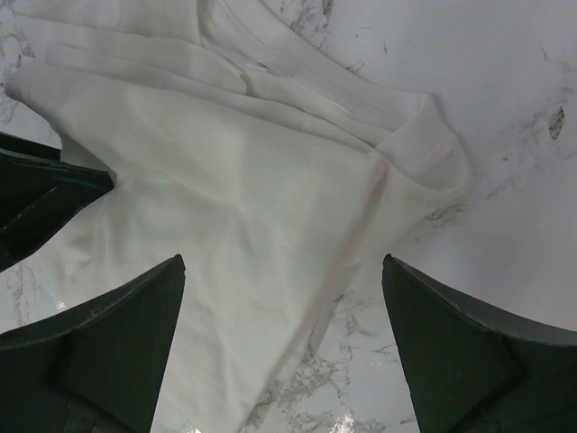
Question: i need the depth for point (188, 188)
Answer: approx. 22.6 cm

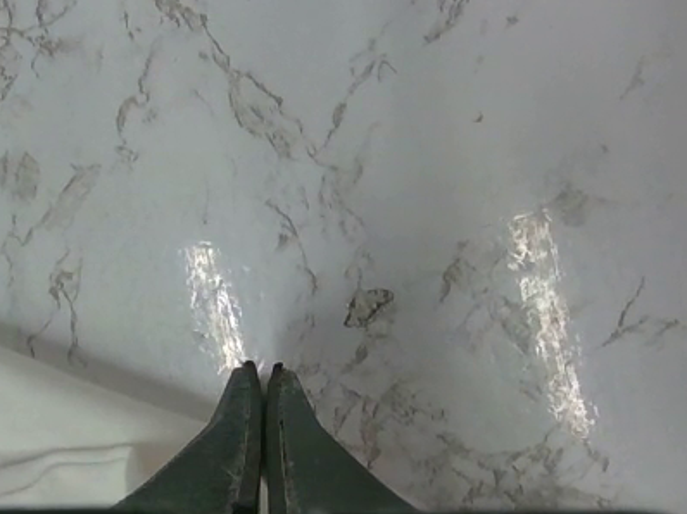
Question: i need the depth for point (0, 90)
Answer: approx. 16.5 cm

